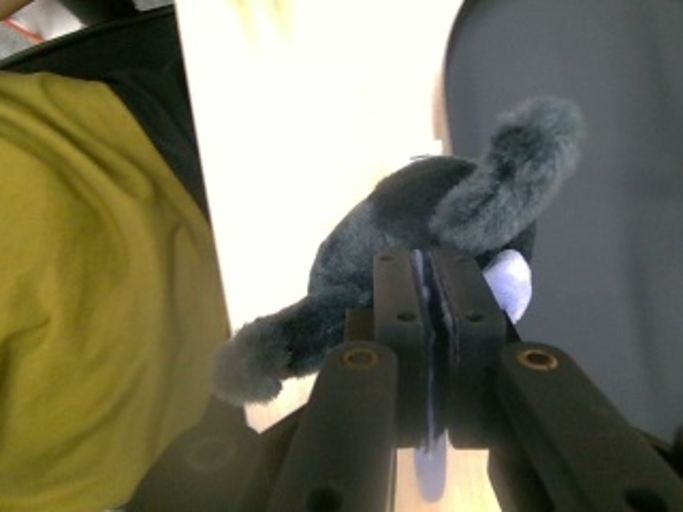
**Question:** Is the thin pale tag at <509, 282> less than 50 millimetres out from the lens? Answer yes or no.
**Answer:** No

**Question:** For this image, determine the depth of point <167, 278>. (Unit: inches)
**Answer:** 13.5 inches

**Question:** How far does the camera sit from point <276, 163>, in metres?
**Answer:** 0.277 metres

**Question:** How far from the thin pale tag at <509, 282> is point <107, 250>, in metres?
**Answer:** 0.320 metres

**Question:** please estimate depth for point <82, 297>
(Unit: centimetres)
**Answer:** 33.0 centimetres

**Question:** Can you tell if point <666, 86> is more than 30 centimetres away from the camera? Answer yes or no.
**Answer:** No

